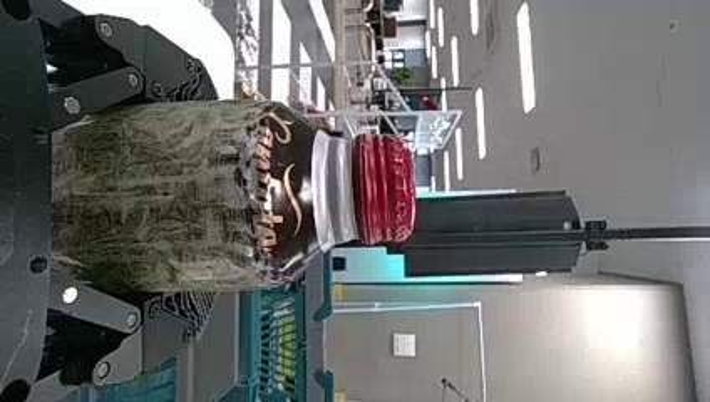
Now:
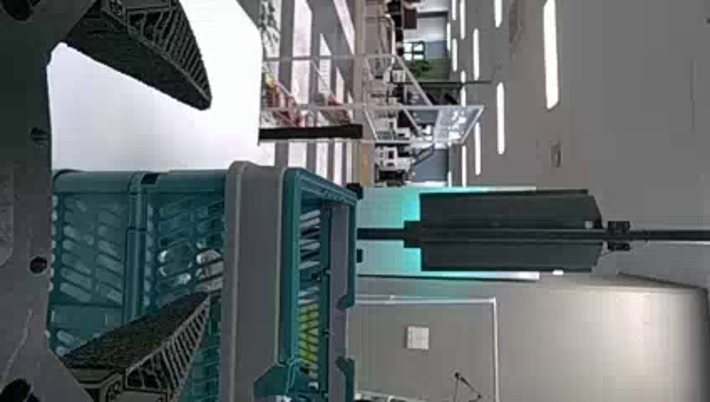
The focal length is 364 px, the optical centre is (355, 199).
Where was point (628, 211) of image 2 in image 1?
[609, 210]
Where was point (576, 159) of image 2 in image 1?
[555, 162]
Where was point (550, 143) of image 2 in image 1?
[530, 146]
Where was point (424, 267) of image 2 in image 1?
[407, 273]
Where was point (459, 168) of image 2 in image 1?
[442, 173]
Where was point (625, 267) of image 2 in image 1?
[604, 265]
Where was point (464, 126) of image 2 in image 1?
[445, 131]
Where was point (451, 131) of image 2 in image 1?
[432, 136]
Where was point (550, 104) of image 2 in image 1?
[527, 109]
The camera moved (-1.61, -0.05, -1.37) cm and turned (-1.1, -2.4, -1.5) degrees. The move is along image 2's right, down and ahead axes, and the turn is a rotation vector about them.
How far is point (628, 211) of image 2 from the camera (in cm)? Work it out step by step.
Same point in image 1: (609, 210)
Lens distortion: small
Without the rotation = (609, 210) rotated by (1.1, 2.4, 1.5) degrees = (632, 210)
Shift in x = 632 - 628 = 4 px, too small to triangulate
Depth ≈ 266.7 cm
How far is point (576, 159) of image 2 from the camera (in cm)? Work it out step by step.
Same point in image 1: (555, 162)
Lens distortion: small
Without the rotation = (555, 162) rotated by (1.1, 2.4, 1.5) degrees = (577, 160)
Shift in x = 577 - 576 = 1 px, too small to triangulate
Depth ≈ 350.7 cm
